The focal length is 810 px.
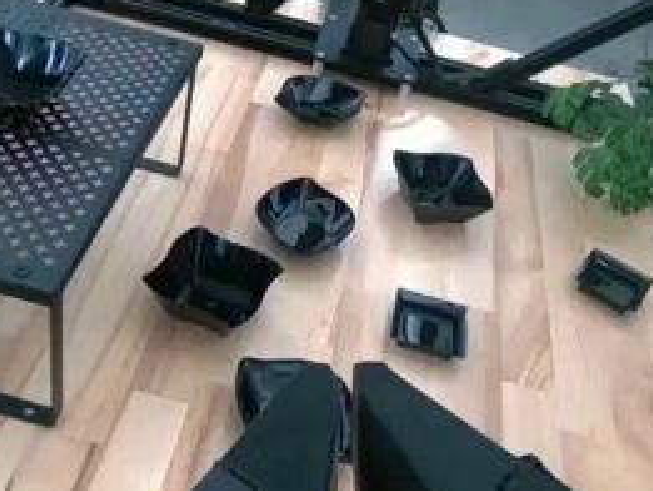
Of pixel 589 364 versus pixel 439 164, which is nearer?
pixel 589 364

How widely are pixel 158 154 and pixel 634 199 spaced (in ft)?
1.558

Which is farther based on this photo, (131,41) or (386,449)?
(131,41)

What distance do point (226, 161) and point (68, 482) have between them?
37.9cm

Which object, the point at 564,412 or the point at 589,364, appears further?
the point at 589,364

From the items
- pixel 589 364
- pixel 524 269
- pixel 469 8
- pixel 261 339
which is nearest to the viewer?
pixel 261 339

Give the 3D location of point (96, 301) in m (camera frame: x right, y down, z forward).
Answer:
(-0.179, 0.044, 0.615)

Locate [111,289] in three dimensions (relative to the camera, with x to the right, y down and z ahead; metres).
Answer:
(-0.170, 0.035, 0.628)

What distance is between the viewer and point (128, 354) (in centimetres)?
58.5

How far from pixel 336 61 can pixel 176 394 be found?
52.5 cm

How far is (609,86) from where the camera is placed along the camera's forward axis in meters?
0.877

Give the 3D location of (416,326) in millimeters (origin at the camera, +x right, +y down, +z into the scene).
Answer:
(72, 67, 665)

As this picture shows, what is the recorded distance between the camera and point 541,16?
3339 millimetres

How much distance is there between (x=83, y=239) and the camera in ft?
1.538

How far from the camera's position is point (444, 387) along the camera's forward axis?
0.636 meters

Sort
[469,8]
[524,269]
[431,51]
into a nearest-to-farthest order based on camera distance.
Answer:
[524,269]
[431,51]
[469,8]

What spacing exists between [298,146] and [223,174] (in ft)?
0.327

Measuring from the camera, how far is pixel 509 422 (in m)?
0.625

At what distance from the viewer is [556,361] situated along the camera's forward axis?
68.6 cm

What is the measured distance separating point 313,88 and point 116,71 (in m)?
0.309

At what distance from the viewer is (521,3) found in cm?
340.7

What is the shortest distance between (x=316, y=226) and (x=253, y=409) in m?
0.205

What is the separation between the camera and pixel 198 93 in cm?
87.1
